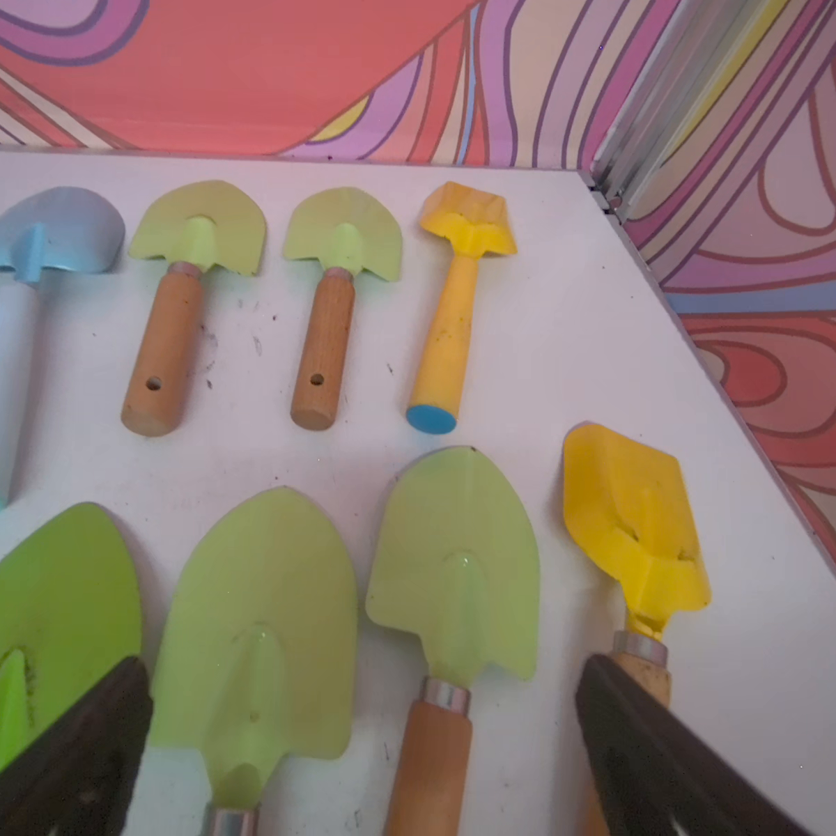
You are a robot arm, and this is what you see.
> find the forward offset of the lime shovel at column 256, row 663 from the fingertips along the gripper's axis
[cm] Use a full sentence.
The lime shovel at column 256, row 663 lies ahead of the gripper tips, along the gripper axis, by 5.2cm.
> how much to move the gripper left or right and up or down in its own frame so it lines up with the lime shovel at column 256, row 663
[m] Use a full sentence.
To center the lime shovel at column 256, row 663 on the tool axis, the gripper moves 0.039m to the left and 0.063m down.
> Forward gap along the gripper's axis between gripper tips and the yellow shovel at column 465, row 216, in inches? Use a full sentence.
Moving straight along its axis, the tool tip reaches the level of the yellow shovel at column 465, row 216 after 9.9in.
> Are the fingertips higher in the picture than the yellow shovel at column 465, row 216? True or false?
False.
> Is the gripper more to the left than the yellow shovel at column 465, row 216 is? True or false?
true
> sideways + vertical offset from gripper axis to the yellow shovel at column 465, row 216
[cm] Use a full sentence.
In the end effector's frame, pointing the fingers straight at the yellow shovel at column 465, row 216 calls for a shift of 6.3cm to the right and 6.2cm up.
